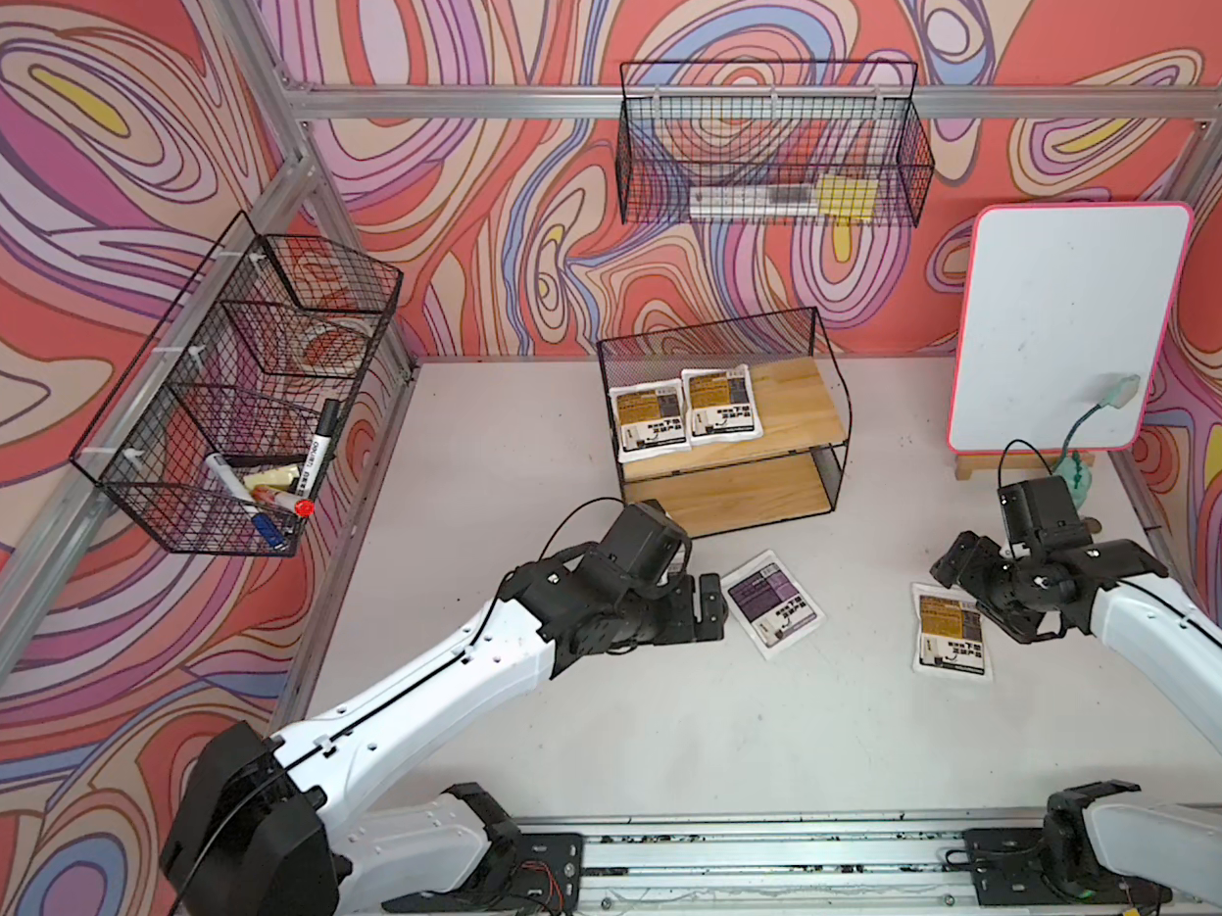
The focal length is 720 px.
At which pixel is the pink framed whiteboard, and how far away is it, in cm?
(1048, 321), 96.3 cm
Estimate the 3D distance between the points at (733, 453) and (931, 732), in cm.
40.6
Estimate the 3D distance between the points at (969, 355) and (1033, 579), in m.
0.416
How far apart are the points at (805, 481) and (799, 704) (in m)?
0.318
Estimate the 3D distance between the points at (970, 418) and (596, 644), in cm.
66.0
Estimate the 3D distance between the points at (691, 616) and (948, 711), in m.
0.376
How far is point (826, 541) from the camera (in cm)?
102.1
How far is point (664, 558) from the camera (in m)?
0.638
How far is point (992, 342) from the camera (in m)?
0.972
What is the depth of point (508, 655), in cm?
51.1
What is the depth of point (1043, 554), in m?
0.662
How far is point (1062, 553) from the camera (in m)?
0.619
